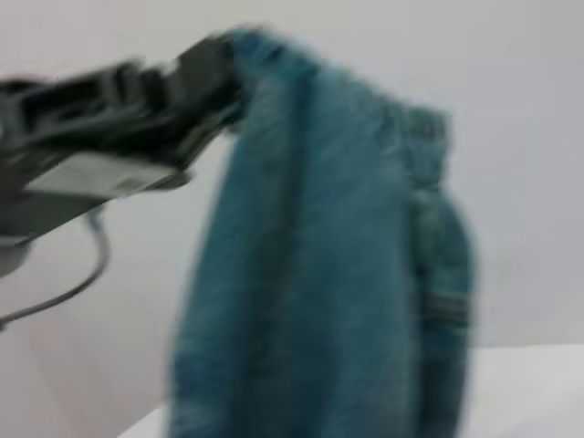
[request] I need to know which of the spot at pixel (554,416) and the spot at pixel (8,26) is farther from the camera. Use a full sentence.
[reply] As for the spot at pixel (554,416) and the spot at pixel (8,26), the farther away is the spot at pixel (8,26).
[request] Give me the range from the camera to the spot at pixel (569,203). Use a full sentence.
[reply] Measured from the camera, the spot at pixel (569,203) is 14.8 inches away.
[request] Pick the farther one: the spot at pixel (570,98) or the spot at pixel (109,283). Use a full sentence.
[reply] Comparing how far the spot at pixel (570,98) and the spot at pixel (109,283) are from the camera, the farther is the spot at pixel (109,283).
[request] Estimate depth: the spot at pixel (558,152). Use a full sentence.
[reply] In this image, the depth of the spot at pixel (558,152) is roughly 14.4 inches.
